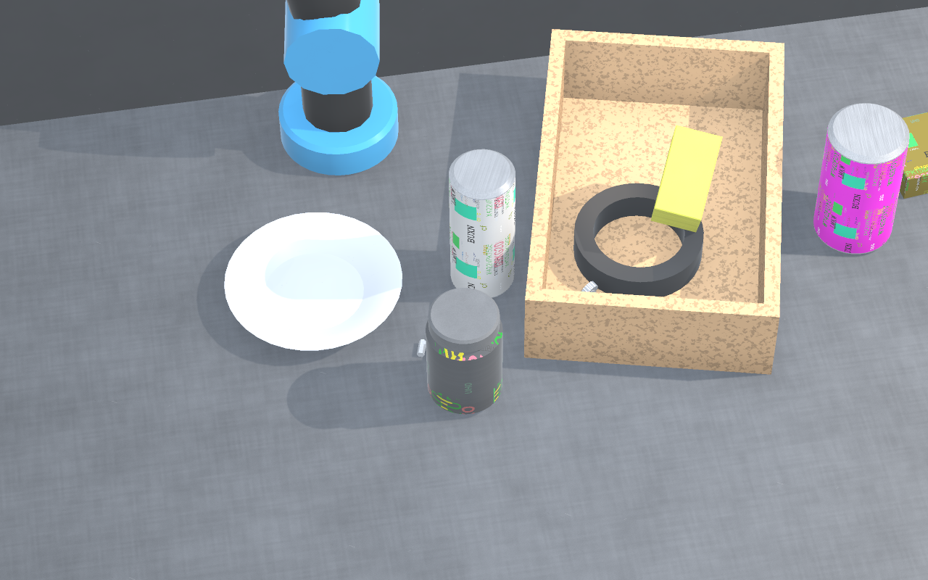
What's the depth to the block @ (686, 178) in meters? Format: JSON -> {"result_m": 2.02}
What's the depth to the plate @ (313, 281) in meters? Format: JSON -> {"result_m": 2.07}
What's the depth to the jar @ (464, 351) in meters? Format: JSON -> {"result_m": 1.92}
